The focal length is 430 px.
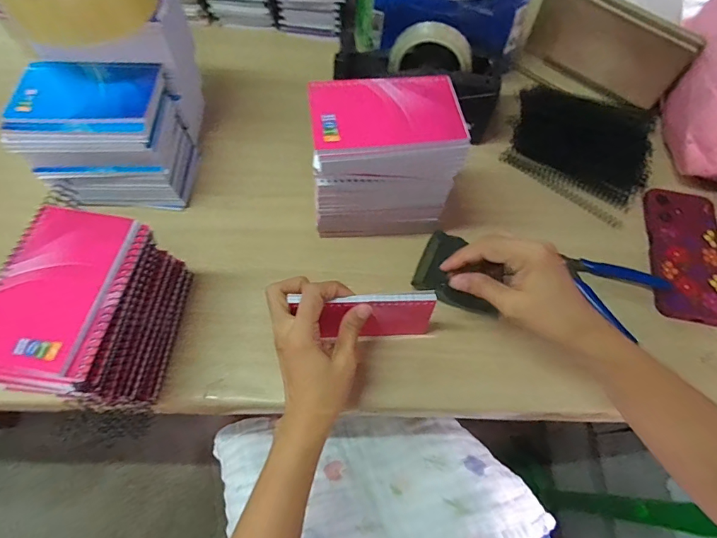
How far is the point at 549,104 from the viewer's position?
1.872 feet

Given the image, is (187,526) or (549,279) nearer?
(549,279)

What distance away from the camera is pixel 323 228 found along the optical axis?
1.533 feet

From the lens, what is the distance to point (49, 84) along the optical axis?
43.8 centimetres

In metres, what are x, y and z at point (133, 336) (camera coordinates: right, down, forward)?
(-0.188, 0.056, 0.370)

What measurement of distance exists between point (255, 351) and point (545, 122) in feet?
1.538

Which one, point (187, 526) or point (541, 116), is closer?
point (541, 116)

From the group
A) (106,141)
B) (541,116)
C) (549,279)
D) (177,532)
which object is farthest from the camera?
(177,532)

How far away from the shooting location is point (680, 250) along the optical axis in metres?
0.489

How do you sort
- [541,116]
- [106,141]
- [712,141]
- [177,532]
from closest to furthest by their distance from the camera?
[106,141], [712,141], [541,116], [177,532]

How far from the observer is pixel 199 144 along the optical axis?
1.804ft

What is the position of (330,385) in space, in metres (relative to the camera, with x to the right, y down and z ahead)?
(-0.023, 0.095, 0.356)

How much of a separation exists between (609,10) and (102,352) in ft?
2.199

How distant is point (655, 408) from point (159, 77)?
546mm

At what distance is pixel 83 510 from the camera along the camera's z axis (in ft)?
4.164

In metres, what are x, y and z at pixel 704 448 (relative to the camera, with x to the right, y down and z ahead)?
(0.255, 0.132, 0.313)

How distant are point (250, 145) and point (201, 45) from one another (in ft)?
0.673

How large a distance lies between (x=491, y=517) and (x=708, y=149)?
497mm

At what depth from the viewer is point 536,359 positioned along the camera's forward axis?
0.436 metres

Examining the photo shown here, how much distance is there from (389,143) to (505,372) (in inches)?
10.13

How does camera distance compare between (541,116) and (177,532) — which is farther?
(177,532)

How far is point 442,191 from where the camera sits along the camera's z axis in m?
0.422

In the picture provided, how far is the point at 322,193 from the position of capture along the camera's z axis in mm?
419
